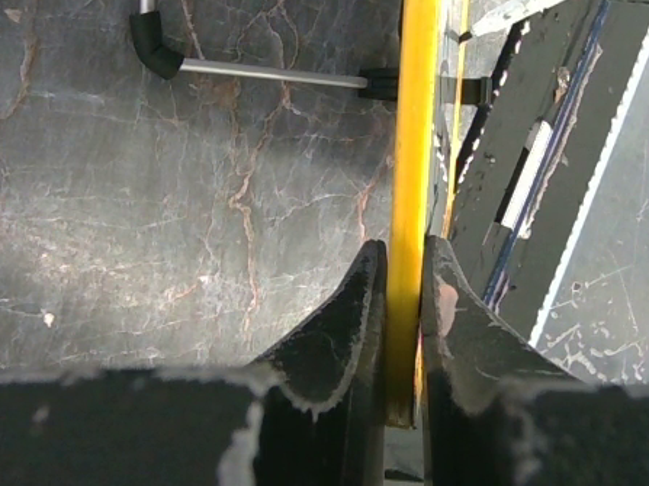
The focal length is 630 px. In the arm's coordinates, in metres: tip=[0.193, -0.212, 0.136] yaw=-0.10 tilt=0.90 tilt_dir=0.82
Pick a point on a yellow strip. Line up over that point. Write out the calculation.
Yellow strip: at (421, 86)
Spot straight below the gripper: (203, 168)
Offset right in the image ≈ -0.022 m (measured in the arm's xy plane; from this camera angle, the point appears right of the landing spot)
Offset up in the image ≈ 0.042 m
Image right, in the arm's axes = (cos(yaw), sin(yaw)) = (cos(-0.10), sin(-0.10)) = (0.995, -0.100)
Image up, in the arm's axes = (-sin(yaw), cos(yaw)) = (0.100, 0.995)
Move = offset right × image right + offset up × image up = -0.022 × (0.995, -0.100) + 0.042 × (0.100, 0.995) = (-0.018, 0.044) m
Goal = tip + move = (0.193, -0.212) + (-0.018, 0.044) = (0.175, -0.168) m
Length of the move = √((-0.018)² + 0.044²) = 0.048 m
Already lined up (within 0.02 m)? 0.048 ≥ 0.02, so no
